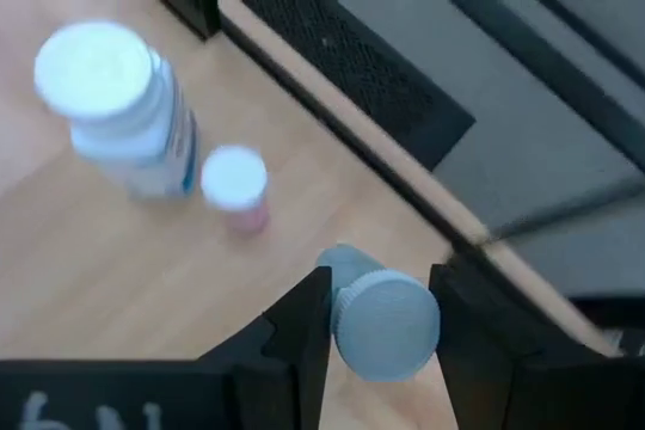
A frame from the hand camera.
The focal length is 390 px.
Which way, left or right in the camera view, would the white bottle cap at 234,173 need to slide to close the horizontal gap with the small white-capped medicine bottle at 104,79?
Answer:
Left
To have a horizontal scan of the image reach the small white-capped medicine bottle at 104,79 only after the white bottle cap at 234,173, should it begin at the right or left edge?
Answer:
Right
